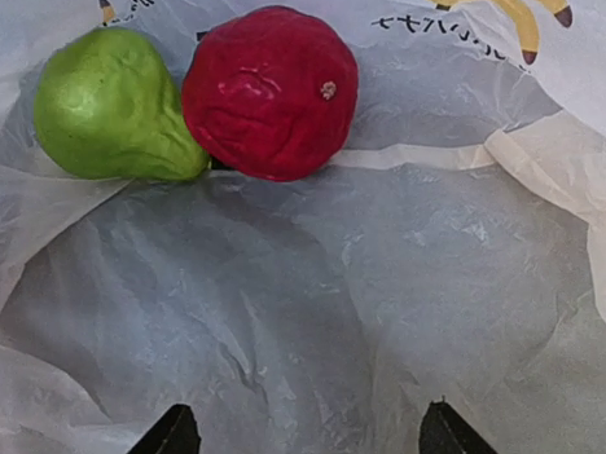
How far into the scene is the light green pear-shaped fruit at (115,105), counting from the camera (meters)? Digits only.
0.162
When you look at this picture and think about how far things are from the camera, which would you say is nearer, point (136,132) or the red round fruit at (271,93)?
red round fruit at (271,93)
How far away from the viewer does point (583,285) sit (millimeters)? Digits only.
169
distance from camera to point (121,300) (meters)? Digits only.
0.185
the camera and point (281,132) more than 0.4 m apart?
No.
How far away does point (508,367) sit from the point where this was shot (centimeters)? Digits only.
16.0
